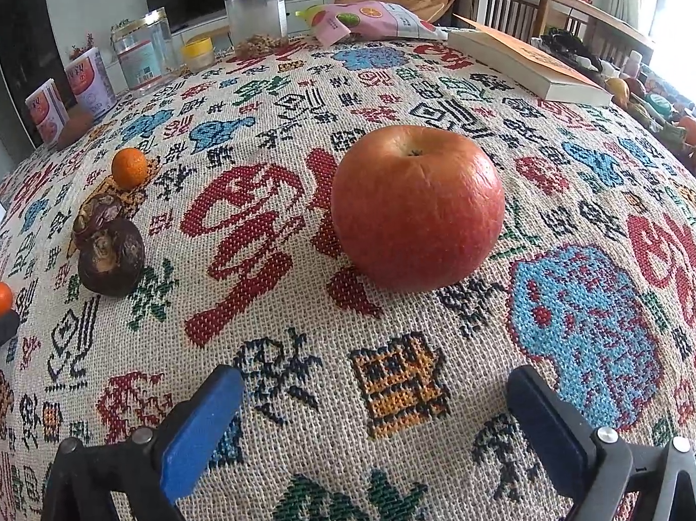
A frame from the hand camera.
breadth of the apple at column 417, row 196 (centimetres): 6.1
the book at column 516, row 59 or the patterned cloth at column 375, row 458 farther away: book
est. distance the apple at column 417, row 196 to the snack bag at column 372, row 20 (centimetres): 39.3
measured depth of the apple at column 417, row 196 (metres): 0.090
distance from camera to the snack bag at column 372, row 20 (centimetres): 31.4
